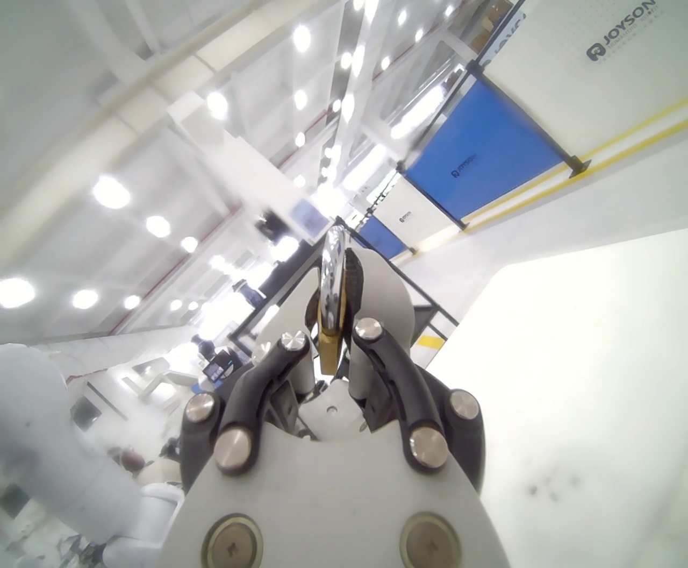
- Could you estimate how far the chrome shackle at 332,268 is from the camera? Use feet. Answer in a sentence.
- The estimated depth of the chrome shackle at 332,268 from the camera is 0.4 ft.
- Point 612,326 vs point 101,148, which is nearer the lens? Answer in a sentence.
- Checking point 612,326 against point 101,148, the one with less depth is point 612,326.
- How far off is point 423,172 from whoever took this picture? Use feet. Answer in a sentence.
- The depth at point 423,172 is 9.8 ft.
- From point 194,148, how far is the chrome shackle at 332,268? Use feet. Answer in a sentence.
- The distance from point 194,148 to the chrome shackle at 332,268 is 12.6 ft.
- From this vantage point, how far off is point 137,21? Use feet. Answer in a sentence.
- The image puts point 137,21 at a depth of 7.0 ft.
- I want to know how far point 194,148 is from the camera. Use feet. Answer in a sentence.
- From the viewpoint of this photo, point 194,148 is 10.3 ft away.
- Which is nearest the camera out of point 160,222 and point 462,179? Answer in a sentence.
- Checking point 160,222 against point 462,179, the one with less depth is point 462,179.
